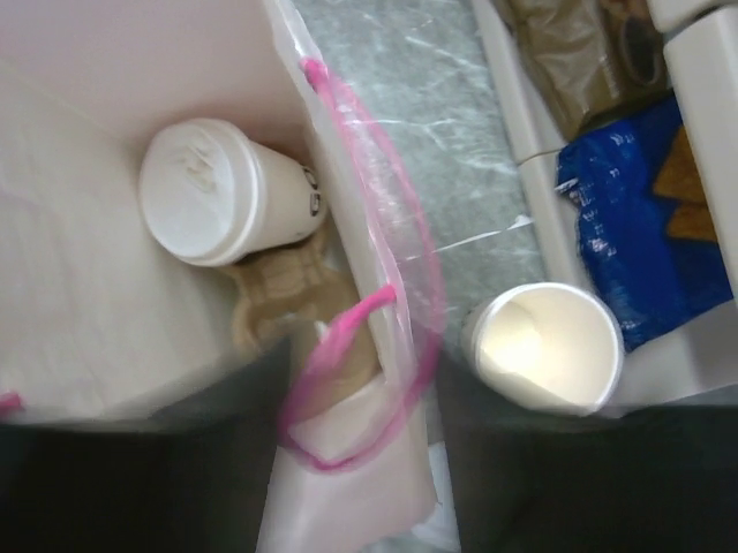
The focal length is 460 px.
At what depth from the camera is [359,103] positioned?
40.8cm

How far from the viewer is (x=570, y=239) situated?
375 mm

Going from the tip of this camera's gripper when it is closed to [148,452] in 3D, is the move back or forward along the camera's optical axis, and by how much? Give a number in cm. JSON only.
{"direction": "back", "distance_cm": 10.4}

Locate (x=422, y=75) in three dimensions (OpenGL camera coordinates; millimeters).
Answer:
(41, 180, -409)

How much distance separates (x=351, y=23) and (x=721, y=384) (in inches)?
17.67

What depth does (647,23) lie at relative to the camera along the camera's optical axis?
1.125 ft

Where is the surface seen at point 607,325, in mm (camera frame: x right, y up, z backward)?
(141, -32, -276)

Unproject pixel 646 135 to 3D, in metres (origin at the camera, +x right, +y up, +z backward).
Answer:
(0.207, 0.107, -0.346)

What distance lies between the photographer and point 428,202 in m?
0.406

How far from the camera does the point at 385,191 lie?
0.406 meters

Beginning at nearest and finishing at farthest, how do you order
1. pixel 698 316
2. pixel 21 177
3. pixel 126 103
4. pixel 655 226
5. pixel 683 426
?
pixel 683 426, pixel 21 177, pixel 126 103, pixel 655 226, pixel 698 316

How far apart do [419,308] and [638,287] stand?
0.172m

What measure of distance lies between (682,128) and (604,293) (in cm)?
14.6

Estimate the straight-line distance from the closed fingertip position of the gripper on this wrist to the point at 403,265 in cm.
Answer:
25.7

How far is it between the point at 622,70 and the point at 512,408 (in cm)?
36.4

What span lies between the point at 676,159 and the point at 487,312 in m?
0.208

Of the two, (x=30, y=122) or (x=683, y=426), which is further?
(x=30, y=122)

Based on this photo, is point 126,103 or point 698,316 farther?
point 698,316

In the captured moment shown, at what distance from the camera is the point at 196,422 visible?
0.223 ft

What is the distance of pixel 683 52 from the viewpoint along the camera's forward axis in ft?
0.628

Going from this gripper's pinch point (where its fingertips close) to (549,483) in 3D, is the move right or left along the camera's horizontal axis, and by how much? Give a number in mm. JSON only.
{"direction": "right", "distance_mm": 19}

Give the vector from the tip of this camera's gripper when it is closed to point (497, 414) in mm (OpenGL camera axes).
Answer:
(25, -5, 75)

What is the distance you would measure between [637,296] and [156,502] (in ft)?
1.179

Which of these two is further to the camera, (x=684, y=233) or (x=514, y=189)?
(x=514, y=189)

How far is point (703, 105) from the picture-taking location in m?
0.189

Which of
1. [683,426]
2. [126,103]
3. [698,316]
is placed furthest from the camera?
[698,316]

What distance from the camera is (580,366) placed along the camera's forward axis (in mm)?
281
